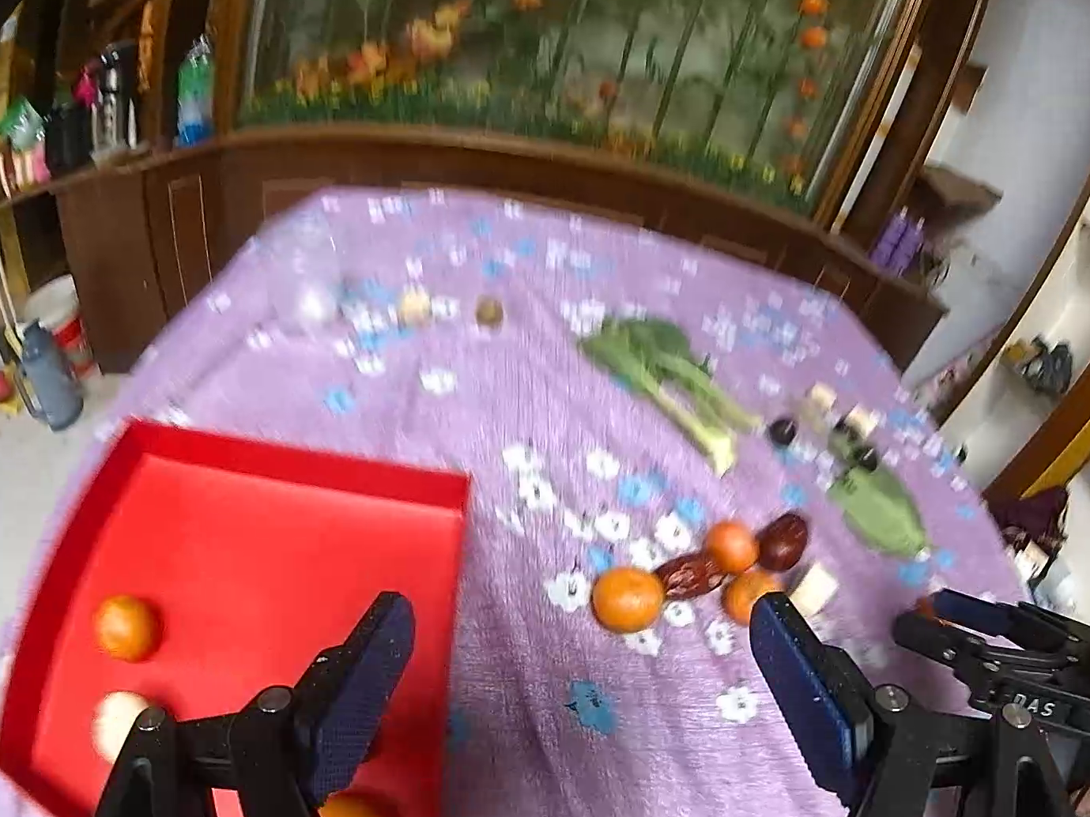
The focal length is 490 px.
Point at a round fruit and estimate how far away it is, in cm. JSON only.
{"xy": [626, 596], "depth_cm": 23.1}
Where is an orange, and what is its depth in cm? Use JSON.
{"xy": [749, 585], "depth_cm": 25.8}
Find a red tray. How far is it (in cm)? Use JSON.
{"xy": [262, 553], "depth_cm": 21.3}
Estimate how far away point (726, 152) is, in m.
1.169
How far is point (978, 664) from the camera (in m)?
0.147
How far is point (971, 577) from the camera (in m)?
0.353
